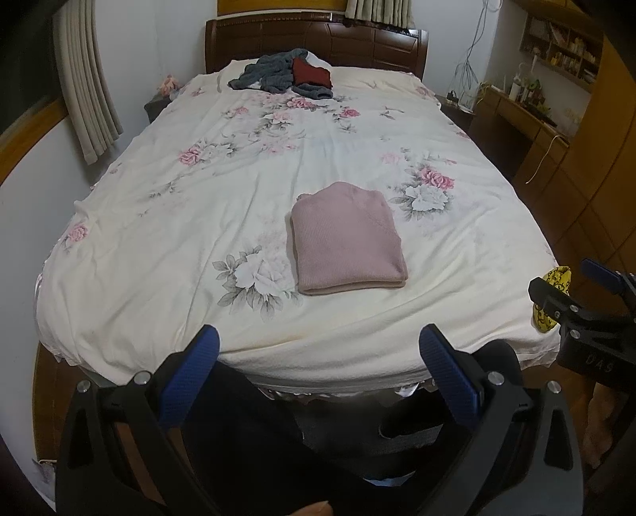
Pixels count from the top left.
Q1. distance camera the white floral sheet at pixel (x=179, y=241)
(in inches)
A1. around 19.7 inches

Q2. Is the pink knitted garment at pixel (x=348, y=244)'s width bigger than 4.2 inches?
A2. yes

